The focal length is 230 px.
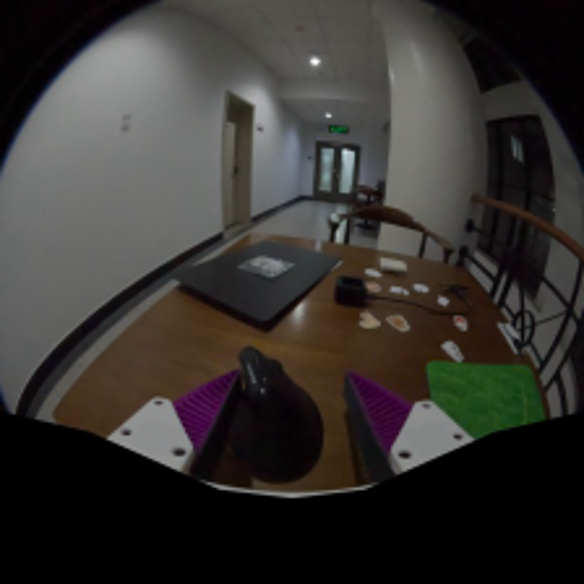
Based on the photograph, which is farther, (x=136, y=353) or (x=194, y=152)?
(x=194, y=152)

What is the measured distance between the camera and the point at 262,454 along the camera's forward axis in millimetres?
125

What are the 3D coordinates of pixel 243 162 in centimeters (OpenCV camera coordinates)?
(-74.1, -195.4, 303.2)

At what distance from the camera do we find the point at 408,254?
4.956 feet

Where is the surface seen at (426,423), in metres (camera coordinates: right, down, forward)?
(0.063, 0.062, 0.079)

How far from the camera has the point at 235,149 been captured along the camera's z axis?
292.4 cm

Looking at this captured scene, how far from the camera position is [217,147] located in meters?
2.188

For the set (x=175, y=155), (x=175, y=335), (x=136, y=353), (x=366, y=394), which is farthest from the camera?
(x=175, y=155)

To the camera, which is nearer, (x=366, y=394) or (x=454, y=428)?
(x=454, y=428)

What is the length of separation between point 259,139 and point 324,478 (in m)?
4.024

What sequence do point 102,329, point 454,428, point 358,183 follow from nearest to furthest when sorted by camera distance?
point 454,428 → point 102,329 → point 358,183

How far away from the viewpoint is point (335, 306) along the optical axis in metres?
0.363

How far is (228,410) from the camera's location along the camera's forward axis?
11.3 centimetres

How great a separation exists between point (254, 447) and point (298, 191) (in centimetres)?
666.9

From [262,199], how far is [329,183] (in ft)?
9.675

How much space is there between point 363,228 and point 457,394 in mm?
4223

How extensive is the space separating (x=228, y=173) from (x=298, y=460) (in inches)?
134.14

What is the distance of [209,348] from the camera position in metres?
0.263

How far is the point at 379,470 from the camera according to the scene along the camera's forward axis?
0.223 feet

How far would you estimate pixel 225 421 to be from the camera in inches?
4.20

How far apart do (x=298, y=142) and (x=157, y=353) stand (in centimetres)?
630.3

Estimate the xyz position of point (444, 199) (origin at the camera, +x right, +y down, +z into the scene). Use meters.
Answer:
(0.958, -0.578, 1.111)
